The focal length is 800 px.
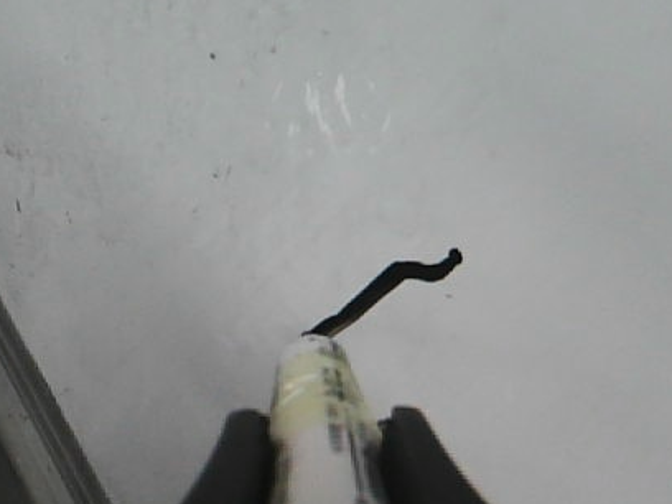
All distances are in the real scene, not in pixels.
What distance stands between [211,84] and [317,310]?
2.67 inches

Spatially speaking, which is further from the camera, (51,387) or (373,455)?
(51,387)

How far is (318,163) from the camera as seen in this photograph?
0.657 ft

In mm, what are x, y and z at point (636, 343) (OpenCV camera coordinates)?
(61, 19, 166)

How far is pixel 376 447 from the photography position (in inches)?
4.09

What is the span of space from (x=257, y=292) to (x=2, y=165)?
96 mm

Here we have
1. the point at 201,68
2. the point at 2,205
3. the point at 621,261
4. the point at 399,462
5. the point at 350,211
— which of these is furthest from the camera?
the point at 2,205

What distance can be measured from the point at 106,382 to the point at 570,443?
12.2cm

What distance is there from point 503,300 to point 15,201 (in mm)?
147

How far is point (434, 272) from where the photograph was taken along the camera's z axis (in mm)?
185

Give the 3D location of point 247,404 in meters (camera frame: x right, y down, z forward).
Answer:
(-0.022, 0.038, 0.203)

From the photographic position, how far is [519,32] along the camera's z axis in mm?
182

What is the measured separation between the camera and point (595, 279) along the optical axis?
170 mm

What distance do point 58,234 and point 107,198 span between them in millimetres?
20

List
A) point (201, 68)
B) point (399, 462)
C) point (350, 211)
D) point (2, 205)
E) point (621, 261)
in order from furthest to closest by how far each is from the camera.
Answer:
point (2, 205) → point (201, 68) → point (350, 211) → point (621, 261) → point (399, 462)

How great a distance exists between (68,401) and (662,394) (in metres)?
0.152

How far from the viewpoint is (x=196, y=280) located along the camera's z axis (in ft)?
0.694

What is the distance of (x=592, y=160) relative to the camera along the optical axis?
0.173 meters

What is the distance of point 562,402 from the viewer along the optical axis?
171 millimetres

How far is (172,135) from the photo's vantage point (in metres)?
0.218

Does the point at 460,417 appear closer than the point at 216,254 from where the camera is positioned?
Yes

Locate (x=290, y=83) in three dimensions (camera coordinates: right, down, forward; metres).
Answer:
(-0.012, -0.043, 0.206)
